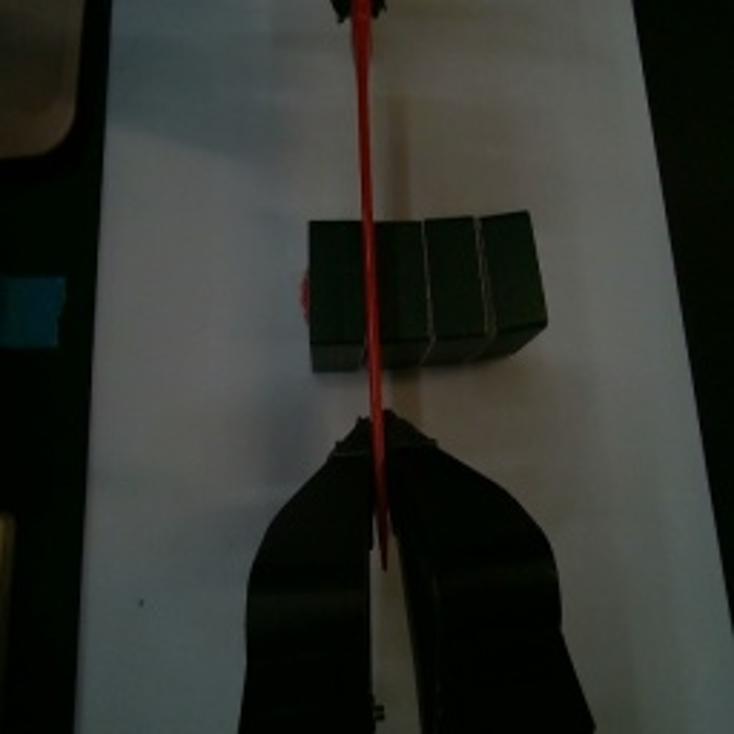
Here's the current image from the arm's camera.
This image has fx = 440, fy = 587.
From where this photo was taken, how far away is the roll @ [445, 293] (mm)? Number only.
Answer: 153
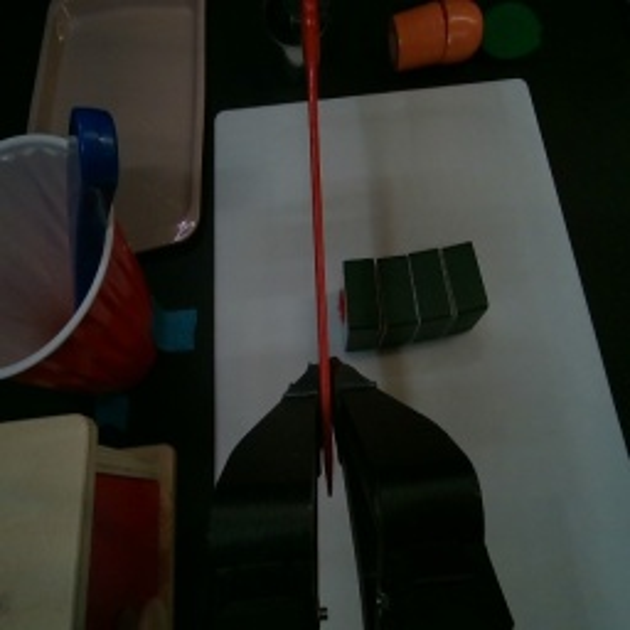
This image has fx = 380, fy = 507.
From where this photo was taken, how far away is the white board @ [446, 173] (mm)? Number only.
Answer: 291
